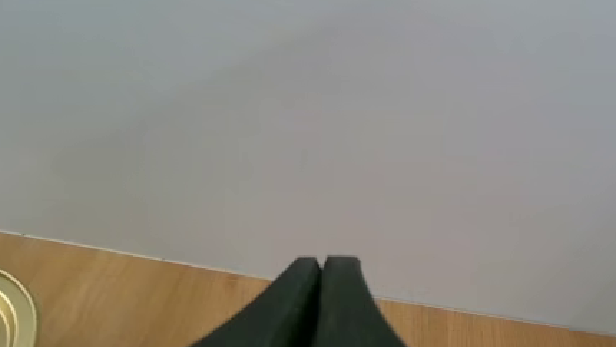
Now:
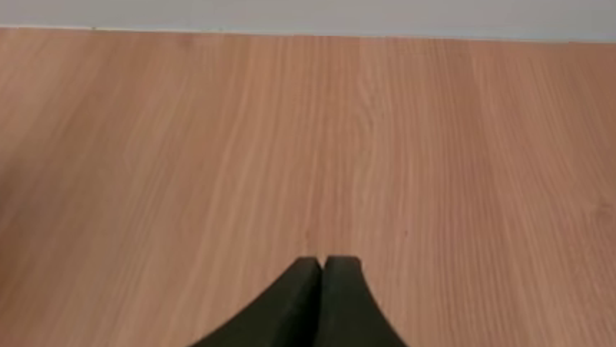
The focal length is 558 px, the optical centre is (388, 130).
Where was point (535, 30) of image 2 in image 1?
[499, 309]
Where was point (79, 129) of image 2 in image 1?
out of view
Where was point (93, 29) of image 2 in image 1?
[163, 259]
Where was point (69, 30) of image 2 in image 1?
[145, 257]
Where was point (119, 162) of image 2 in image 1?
out of view
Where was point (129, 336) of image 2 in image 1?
out of view
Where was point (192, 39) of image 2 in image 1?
[238, 279]
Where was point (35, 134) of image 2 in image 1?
out of view
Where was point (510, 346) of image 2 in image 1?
out of view
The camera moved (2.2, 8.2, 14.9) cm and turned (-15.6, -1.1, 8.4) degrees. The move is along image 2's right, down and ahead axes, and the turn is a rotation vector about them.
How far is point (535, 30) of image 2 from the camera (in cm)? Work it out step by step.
In image 1: (499, 309)
Lens distortion: small
Corrected for the turn = (499, 309) rotated by (15.6, 1.1, -8.4) degrees = (518, 134)
Shift in y = 134 − 30 = 104 px
Pixels from centre = 134 − 130 = 4 px
Depth = (focal length × move down − pixels from centre × move ahead) ÷ shift = (558 × 8.2 − 4 × 14.9) ÷ 104 = (4575.6 − 59.6) ÷ 104 = 4516 ÷ 104 = 43.4 cm
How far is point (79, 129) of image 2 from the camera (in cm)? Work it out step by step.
In image 1: out of view, so can't triangulate
Depth ≈ 34.2 cm
